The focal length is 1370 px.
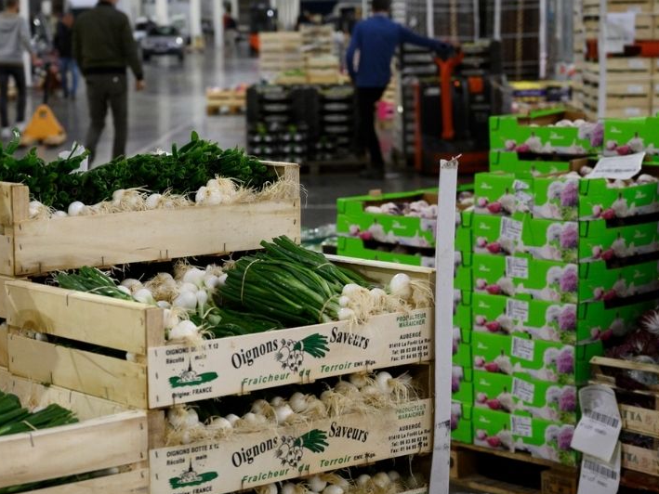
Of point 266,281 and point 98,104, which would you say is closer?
point 266,281

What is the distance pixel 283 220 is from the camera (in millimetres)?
4752

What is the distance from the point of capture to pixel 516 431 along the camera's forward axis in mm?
5954

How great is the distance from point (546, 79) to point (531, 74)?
392cm

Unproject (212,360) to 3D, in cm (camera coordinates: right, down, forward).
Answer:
(-32, 31, 378)

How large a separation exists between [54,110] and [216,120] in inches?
141

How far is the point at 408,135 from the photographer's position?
1648cm

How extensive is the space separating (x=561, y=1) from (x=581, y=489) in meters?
22.0

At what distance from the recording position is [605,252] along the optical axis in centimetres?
576

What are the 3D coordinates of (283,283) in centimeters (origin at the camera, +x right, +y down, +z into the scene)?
(-14, 11, 416)

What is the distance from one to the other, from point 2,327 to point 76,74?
26675 mm

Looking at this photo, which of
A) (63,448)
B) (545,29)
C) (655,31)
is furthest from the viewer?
(545,29)

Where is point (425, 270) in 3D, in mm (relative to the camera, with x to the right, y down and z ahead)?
(302, 75, 4347)

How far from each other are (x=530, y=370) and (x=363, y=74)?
31.7 ft

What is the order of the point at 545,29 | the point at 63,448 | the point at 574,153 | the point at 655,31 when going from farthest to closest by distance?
1. the point at 545,29
2. the point at 655,31
3. the point at 574,153
4. the point at 63,448

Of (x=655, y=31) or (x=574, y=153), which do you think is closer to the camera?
(x=574, y=153)

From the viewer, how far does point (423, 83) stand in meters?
15.4

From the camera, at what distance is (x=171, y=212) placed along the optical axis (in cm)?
447

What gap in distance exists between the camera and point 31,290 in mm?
3991

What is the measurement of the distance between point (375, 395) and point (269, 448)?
16.1 inches

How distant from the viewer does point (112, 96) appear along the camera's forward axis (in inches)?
568

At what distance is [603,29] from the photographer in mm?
12794

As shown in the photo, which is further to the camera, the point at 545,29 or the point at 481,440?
the point at 545,29
